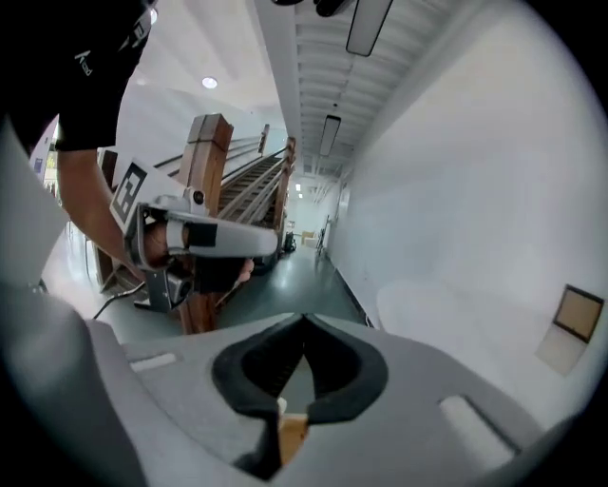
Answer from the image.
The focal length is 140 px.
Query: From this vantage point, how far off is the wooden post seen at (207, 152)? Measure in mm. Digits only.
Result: 528
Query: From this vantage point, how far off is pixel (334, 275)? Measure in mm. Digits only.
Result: 2794
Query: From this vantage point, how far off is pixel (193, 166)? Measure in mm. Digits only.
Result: 538
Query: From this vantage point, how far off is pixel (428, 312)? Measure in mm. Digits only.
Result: 635
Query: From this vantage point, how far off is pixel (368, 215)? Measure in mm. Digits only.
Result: 1822
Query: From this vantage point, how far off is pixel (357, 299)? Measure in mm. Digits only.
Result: 1695
